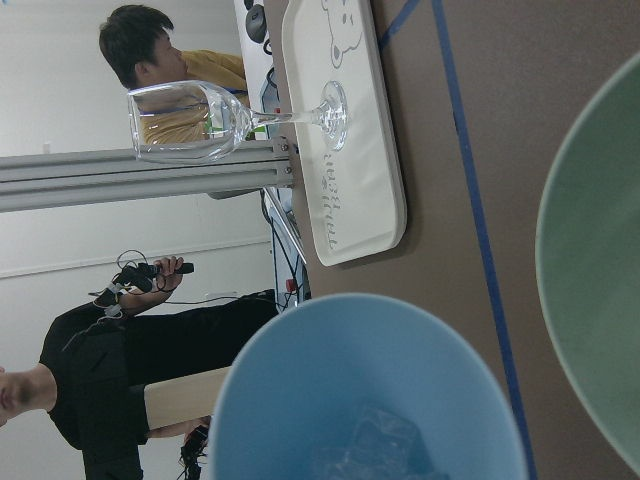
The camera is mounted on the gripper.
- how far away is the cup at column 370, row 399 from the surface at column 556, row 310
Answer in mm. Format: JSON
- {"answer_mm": 75}
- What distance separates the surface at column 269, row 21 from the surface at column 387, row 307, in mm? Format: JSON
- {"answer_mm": 629}
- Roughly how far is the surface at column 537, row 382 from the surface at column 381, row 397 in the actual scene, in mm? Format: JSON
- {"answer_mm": 128}
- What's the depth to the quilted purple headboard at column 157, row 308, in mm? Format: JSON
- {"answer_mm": null}
